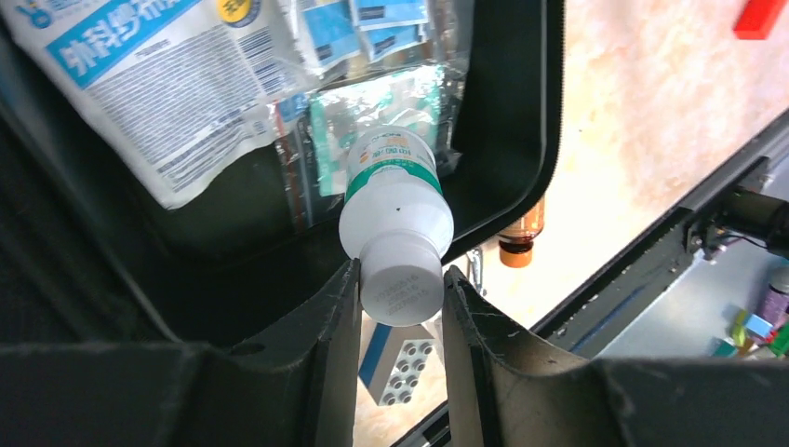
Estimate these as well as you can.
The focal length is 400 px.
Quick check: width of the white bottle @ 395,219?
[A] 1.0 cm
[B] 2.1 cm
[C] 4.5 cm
[C]
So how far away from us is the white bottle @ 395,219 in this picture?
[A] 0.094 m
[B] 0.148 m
[B]
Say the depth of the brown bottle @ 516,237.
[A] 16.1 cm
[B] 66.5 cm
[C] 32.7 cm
[C]
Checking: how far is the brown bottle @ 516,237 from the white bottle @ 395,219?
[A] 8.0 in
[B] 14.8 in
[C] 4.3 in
[A]
